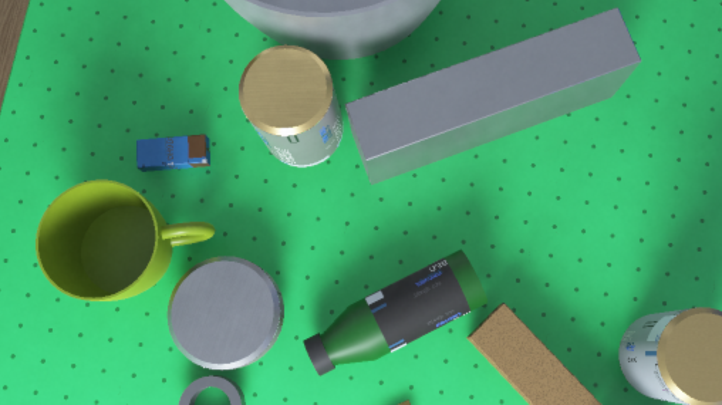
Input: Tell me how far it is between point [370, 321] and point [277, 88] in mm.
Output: ~186 mm
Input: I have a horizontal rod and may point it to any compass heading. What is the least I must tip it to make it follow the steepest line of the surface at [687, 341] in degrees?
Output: ~0 degrees
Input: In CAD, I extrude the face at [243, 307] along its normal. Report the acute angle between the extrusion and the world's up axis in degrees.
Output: ~0 degrees
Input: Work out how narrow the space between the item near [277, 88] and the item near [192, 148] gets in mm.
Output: ~44 mm
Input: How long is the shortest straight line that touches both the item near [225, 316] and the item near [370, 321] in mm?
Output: ~21 mm
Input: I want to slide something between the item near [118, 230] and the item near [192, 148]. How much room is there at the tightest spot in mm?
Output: ~25 mm
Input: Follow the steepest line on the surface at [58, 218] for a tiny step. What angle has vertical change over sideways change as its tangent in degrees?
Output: ~87 degrees
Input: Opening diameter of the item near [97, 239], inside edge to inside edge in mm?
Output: ~84 mm
